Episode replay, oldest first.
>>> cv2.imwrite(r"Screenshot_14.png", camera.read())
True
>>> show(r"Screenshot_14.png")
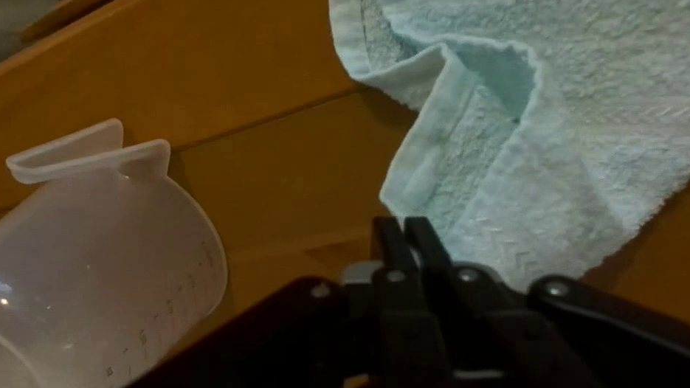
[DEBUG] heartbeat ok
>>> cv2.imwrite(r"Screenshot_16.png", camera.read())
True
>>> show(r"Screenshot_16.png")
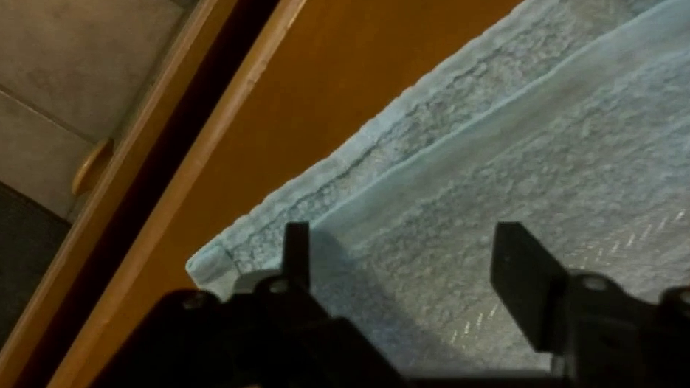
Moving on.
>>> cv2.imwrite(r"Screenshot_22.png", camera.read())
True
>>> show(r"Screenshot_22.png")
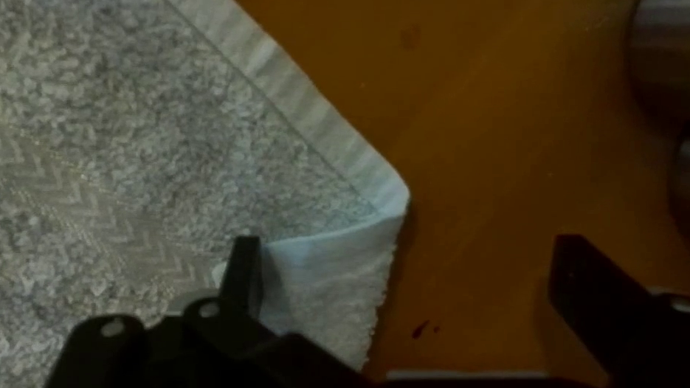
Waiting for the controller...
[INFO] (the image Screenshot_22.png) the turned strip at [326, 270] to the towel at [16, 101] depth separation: 44 millimetres
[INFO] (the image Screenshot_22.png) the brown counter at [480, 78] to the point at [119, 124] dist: 112 millimetres
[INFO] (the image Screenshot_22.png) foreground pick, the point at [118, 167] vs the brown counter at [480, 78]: The point at [118, 167]
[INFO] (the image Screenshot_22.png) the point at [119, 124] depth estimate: 137 millimetres
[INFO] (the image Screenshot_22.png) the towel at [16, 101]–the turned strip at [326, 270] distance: 98 millimetres
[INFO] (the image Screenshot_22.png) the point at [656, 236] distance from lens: 235 millimetres
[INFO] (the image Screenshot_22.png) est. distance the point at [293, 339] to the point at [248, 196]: 68 millimetres
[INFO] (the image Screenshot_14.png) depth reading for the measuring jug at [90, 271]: 268 millimetres
